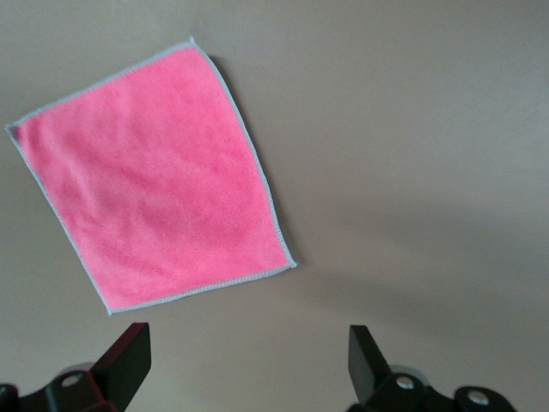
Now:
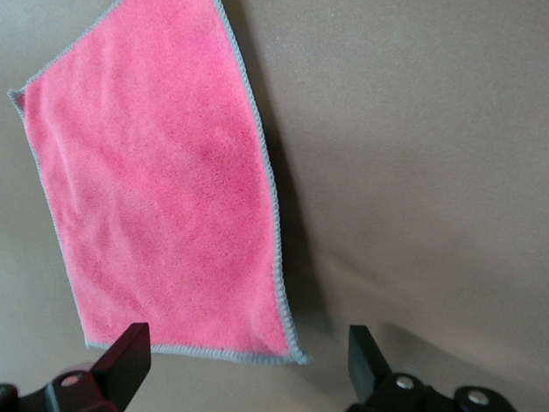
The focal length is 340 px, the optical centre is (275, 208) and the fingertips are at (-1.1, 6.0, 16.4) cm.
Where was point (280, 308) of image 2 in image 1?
[281, 243]
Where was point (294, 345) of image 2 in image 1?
[290, 259]
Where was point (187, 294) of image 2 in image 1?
[205, 254]
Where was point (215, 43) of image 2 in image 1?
[218, 105]
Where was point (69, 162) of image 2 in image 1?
[89, 181]
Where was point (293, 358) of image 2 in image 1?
[289, 266]
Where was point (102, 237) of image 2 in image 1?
[125, 231]
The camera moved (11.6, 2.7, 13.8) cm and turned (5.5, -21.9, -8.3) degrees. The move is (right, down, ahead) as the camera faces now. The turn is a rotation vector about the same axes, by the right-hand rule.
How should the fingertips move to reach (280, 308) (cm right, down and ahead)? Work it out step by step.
Match in image 1: (281, 243)
Lens distortion: small
Corrected for the turn = (281, 243) rotated by (-5.5, 21.9, 8.3) degrees = (411, 292)
Shift in x = 411 − 280 = 131 px
Pixels from centre = 411 − 275 = 136 px
Depth = (focal length × move right − pixels from centre × move ahead) / shift = (340 × 11.6 − 136 × 13.8) / 131 = (3944 − 1876.8) / 131 = 2067.2 / 131 = 15.8 cm
Right of the camera = (x − centre x) × depth / focal length = (280 − 275) × 15.8 / 340 = 0.2 cm
Down from the camera = (y − centre y) × depth / focal length = (308 − 208) × 15.8 / 340 = 4.6 cm
From the fingertips = (right, down, depth) − fingertips = (0.2, 4.6, 15.8) − (-1.1, 6.0, 16.4) = (1.3, -1.4, -0.6) cm
Between the fingers? maybe
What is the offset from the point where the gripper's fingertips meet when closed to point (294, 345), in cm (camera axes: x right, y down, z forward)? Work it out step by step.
Match in image 1: (290, 259)
Lens distortion: small
Corrected for the turn = (290, 259) rotated by (-5.5, 21.9, 8.3) degrees = (419, 312)
Shift in x = 419 − 294 = 125 px
Pixels from centre = 419 − 275 = 144 px
Depth = (focal length × move right − pixels from centre × move ahead) / shift = (340 × 11.6 − 144 × 13.8) / 125 = (3944 − 1987.2) / 125 = 1956.8 / 125 = 15.7 cm
Right of the camera = (x − centre x) × depth / focal length = (294 − 275) × 15.7 / 340 = 0.9 cm
Down from the camera = (y − centre y) × depth / focal length = (345 − 208) × 15.7 / 340 = 6.3 cm
From the fingertips = (right, down, depth) − fingertips = (0.9, 6.3, 15.7) − (-1.1, 6.0, 16.4) = (2.0, 0.3, -0.7) cm
Between the fingers? yes
